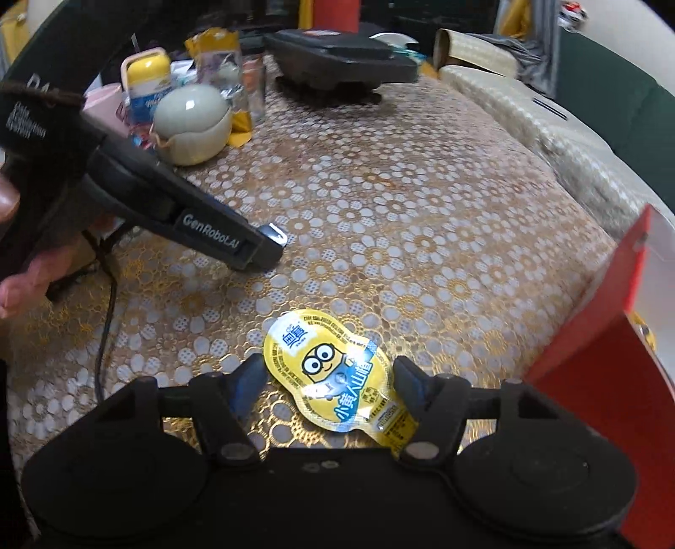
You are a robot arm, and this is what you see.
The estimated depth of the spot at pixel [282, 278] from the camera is 22 cm.
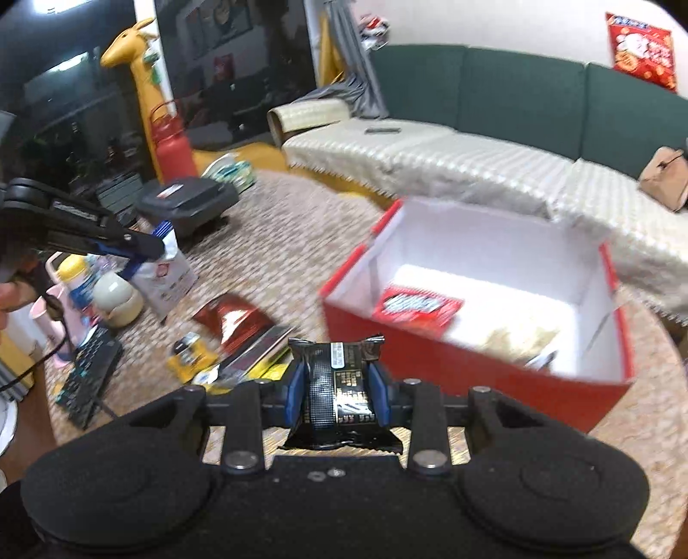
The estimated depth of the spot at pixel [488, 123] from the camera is 126 cm.
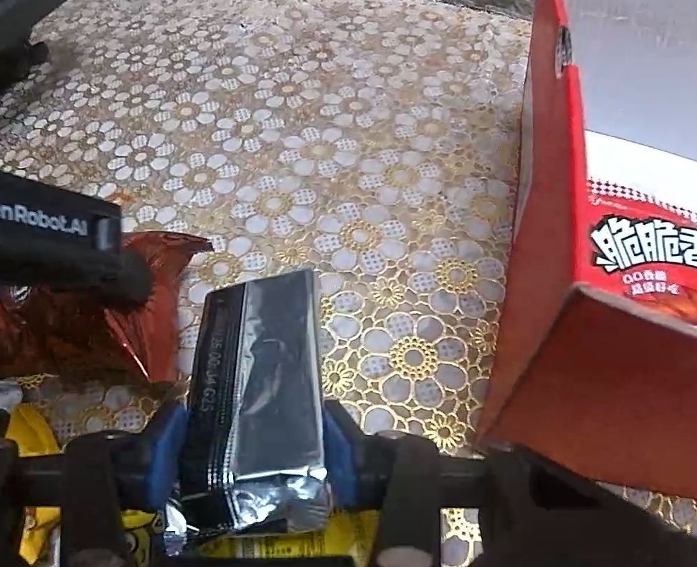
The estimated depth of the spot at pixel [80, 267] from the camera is 12 cm.
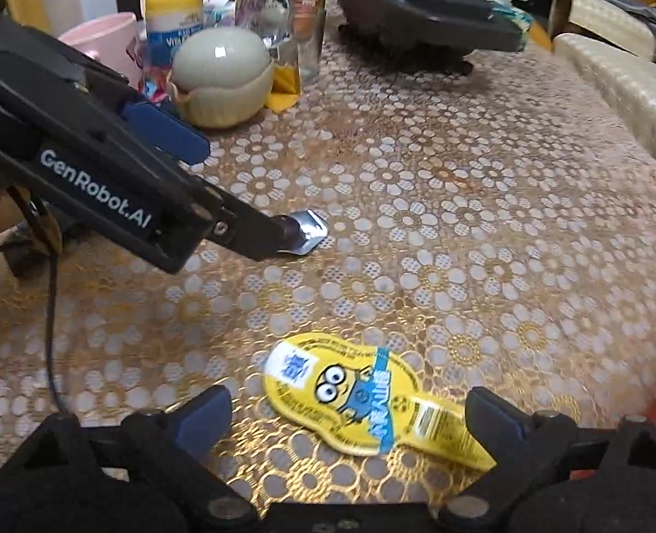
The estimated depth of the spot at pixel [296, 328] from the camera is 21 cm.
